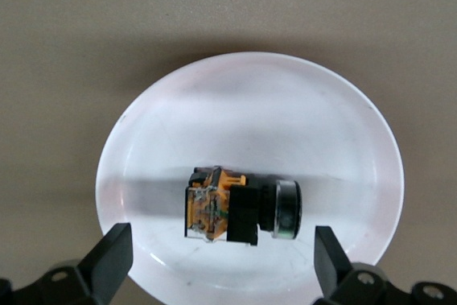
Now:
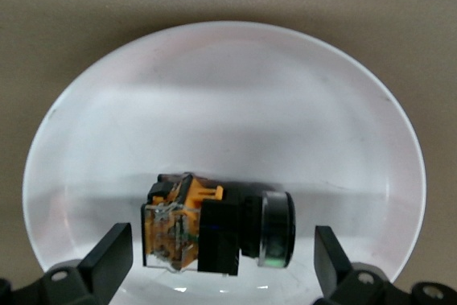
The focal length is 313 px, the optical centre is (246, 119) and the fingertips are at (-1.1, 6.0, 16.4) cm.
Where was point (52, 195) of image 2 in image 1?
[114, 183]
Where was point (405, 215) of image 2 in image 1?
[389, 201]
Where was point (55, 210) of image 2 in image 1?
[115, 194]
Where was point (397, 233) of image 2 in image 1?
[383, 216]
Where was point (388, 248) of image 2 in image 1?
[377, 229]
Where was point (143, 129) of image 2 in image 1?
[184, 131]
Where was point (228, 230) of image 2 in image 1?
[250, 209]
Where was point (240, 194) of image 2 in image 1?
[258, 182]
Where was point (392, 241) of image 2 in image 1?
[379, 223]
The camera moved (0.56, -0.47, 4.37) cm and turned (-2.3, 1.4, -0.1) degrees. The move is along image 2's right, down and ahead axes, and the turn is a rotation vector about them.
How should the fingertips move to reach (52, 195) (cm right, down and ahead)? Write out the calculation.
Match in image 1: (114, 183)
Lens distortion: small
Corrected for the turn = (114, 183) rotated by (2.3, -1.4, 0.1) degrees = (106, 170)
Disparity in x = 106 - 52 = 54 px
Pixels from centre = 106 - 246 = -140 px
Depth = (focal length * move right - pixels from centre * move ahead) / disparity = (313 * 0.56 - (-140) * 4.37) / 54 = (175.28 - (-611.8)) / 54 = 787.08 / 54 = 14.6 cm
Right of the camera ~ -9.2 cm
Down from the camera ~ 3.6 cm
Offset = (right, down, depth) - fingertips = (-9.2, 3.6, 14.6) - (-1.1, 6.0, 16.4) = (-8.1, -2.4, -1.8) cm
Between the fingers? no
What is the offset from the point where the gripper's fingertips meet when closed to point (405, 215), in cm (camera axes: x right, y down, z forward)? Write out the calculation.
Match in image 1: (389, 201)
Lens distortion: small
Corrected for the turn = (389, 201) rotated by (2.3, -1.4, 0.1) degrees = (378, 187)
Disparity in y = 187 - 215 = -28 px
Pixels from centre = 187 - 119 = 68 px
Depth = (focal length * move down - pixels from centre * move ahead) / disparity = (313 * (-0.47) - 68 * 4.37) / (-28) = (-147.11 - 297.16) / (-28) = -444.27 / (-28) = 15.9 cm
Right of the camera = (x - centre x) * depth / focal length = (405 - 246) * 15.9 / 313 = 8.1 cm
Down from the camera = (y - centre y) * depth / focal length = (215 - 119) * 15.9 / 313 = 4.9 cm
Offset = (right, down, depth) - fingertips = (8.1, 4.9, 15.9) - (-1.1, 6.0, 16.4) = (9.2, -1.1, -0.5) cm
Between the fingers? no
